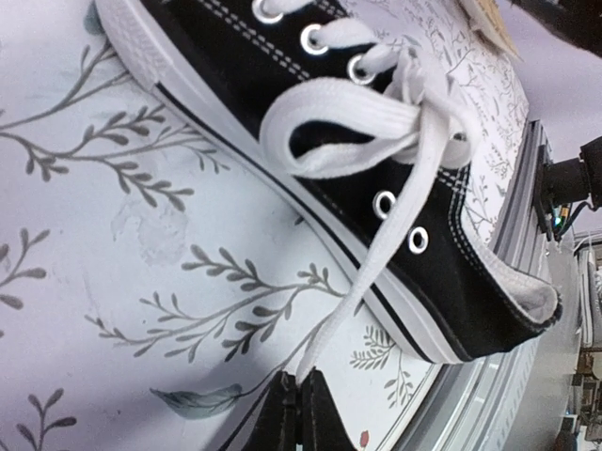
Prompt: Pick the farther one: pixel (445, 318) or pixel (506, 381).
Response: pixel (506, 381)

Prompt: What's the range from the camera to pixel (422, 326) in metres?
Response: approximately 0.11 m

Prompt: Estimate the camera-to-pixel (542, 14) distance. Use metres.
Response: approximately 0.08 m

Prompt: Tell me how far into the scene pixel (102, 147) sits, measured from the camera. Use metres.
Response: approximately 0.08 m

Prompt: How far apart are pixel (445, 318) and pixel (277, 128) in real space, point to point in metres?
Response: approximately 0.09 m

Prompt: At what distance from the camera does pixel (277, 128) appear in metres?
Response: approximately 0.07 m

